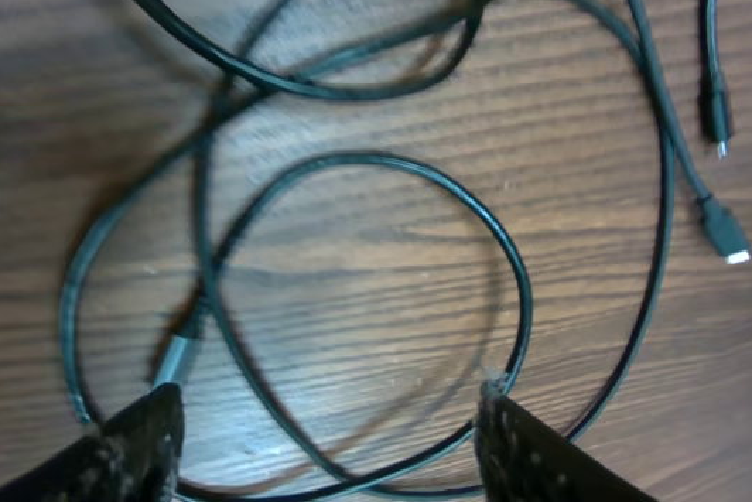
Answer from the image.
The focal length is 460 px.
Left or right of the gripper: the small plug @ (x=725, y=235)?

right

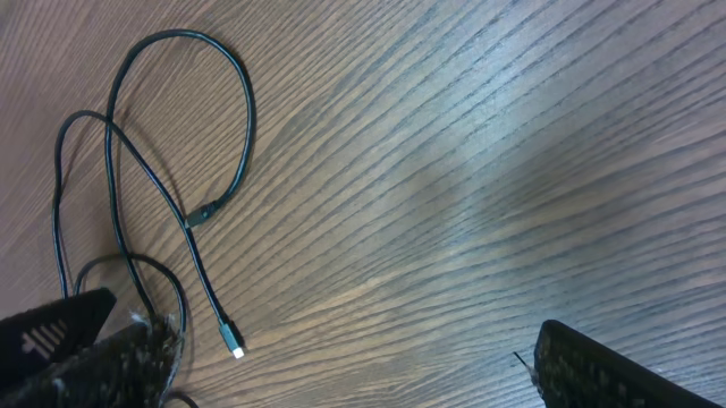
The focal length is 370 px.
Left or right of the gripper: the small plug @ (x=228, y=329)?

left

